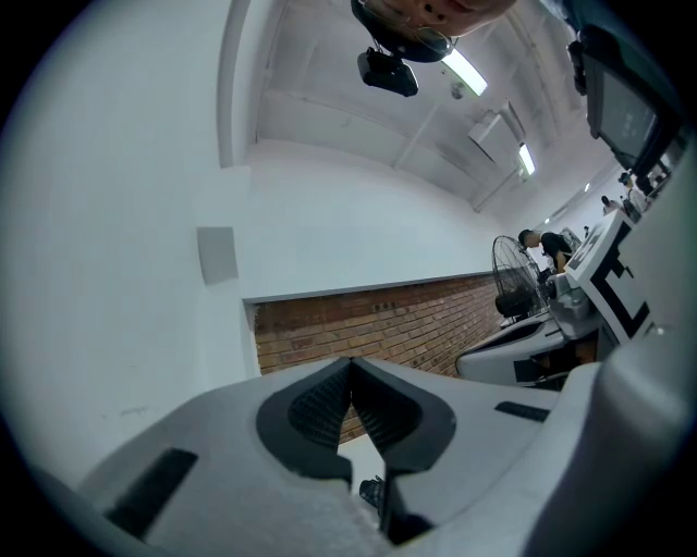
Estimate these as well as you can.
- Along the viewing direction, how far away is pixel 474,282? No need to be exact. Don't use digits.
- One hundred seventy-three centimetres.
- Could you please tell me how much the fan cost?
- The photo can't show its price.
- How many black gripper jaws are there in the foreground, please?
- There are two black gripper jaws.
- What's the distance to pixel 289,351 from the camera position? No need to be exact. Don't use digits.
- Seventy-five centimetres.
- Quick one: depth of pixel 485,327? No need to be exact. Don't use digits.
- One hundred forty-three centimetres.
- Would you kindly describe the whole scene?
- This is a fisheye view of an indoor room with white walls, a brick section low on the wall and lights on the ceiling. A grey gripper with black jaws fills the foreground, and part of a person's face with glasses shows at the top. On the right are a fan, pale equipment and several people in the background.
